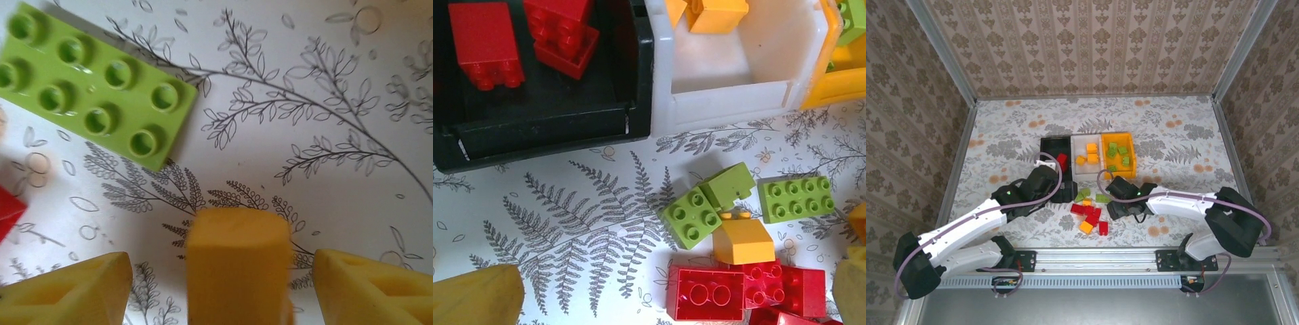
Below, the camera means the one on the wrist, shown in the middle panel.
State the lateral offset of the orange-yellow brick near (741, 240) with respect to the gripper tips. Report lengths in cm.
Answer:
4.5 cm to the right
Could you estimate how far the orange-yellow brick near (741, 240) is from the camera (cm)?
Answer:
~21.0 cm
